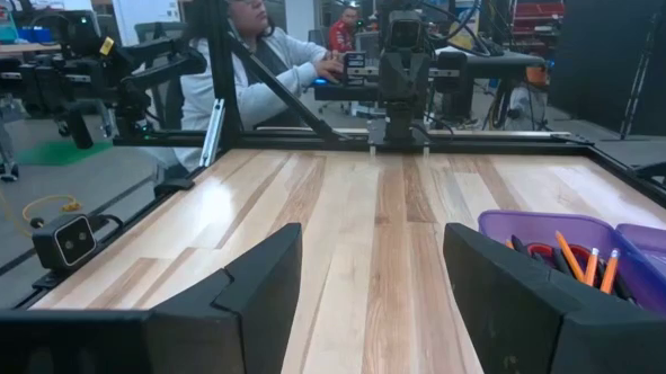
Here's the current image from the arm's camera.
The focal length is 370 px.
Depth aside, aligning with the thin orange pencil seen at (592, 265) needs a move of 228 millimeters to the right and 147 millimeters down.
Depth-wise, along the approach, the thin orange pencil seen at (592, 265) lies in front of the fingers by 198 millimeters.
